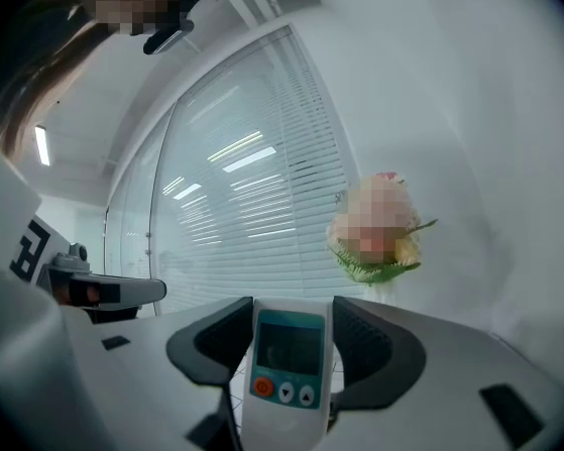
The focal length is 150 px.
1. Calculate the distance from the point at (278, 229) to the point at (224, 233). [centimeters]
My estimate is 21.0 centimeters.
2. The point at (223, 257): less than 79 centimeters from camera? (Y/N)
Y
3. Guess how far the point at (410, 117) is from the lens. [centimeters]
Roughly 25.0 centimeters from the viewpoint.
4. Okay, the point at (429, 219) versus the point at (286, 269): which one's closer to the camera?
Closer: the point at (429, 219)
